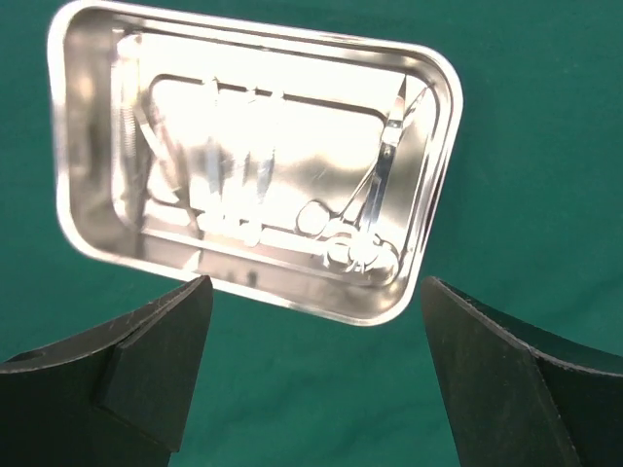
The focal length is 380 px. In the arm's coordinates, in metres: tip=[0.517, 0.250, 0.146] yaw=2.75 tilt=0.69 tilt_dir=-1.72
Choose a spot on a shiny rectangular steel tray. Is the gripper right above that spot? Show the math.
Shiny rectangular steel tray: at (267, 160)
Going straight down, the gripper lands at: (352, 228)
Offset right in the image ≈ -0.059 m
Offset up in the image ≈ 0.047 m
Image right, in the arm's axes = (cos(yaw), sin(yaw)) = (cos(2.75), sin(2.75)) = (-0.924, 0.382)
Image up, in the arm's axes = (-sin(yaw), cos(yaw)) = (-0.382, -0.924)
Move = offset right × image right + offset up × image up = -0.059 × (-0.924, 0.382) + 0.047 × (-0.382, -0.924) = (0.037, -0.066) m
Target = tip + move = (0.517, 0.250) + (0.037, -0.066) = (0.554, 0.184) m
Length of the move = √(0.037² + (-0.066)²) = 0.076 m
Lined up (within 0.02 m)? 0.076 ≥ 0.02, so no
